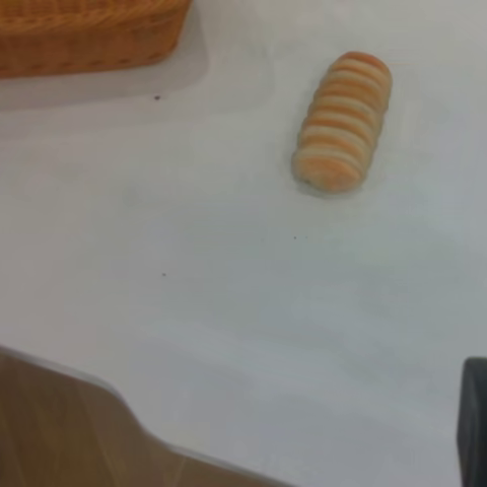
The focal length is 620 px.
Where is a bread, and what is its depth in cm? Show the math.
Position in the image: (342, 124)
Endpoints: (308, 111), (379, 133)
Size in the image = sqrt((379 - 308)**2 + (133 - 111)**2) = 74 px
Real size ~ 6.3 cm
Distance = focal length * real size / size in the image = 620 * 6.3 / 74 = 52.8 cm
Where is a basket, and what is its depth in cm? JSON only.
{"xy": [47, 36], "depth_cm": 46.8}
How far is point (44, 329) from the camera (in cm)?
42.6
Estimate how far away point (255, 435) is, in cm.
41.2
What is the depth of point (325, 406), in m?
0.429
